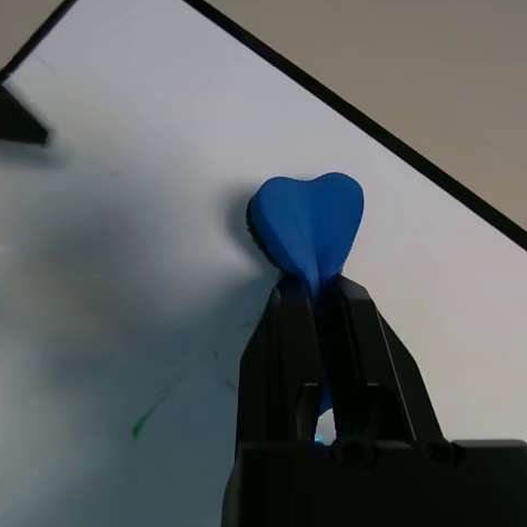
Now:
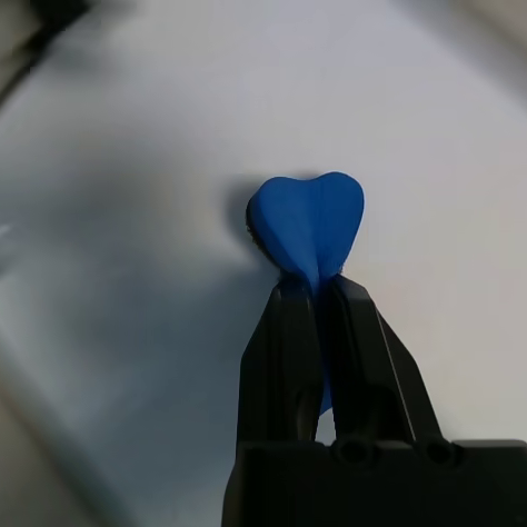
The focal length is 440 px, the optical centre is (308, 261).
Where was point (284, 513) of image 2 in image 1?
on the gripper
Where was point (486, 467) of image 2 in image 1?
on the gripper
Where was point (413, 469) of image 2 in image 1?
on the gripper
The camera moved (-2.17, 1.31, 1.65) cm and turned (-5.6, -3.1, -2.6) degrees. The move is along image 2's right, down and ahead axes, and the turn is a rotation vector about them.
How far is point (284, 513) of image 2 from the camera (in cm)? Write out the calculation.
In image 1: it moves with the camera, so can't triangulate
Depth by eye ≈ 6.1 cm
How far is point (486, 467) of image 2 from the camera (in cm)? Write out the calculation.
In image 1: it moves with the camera, so can't triangulate
Depth by eye ≈ 6.5 cm
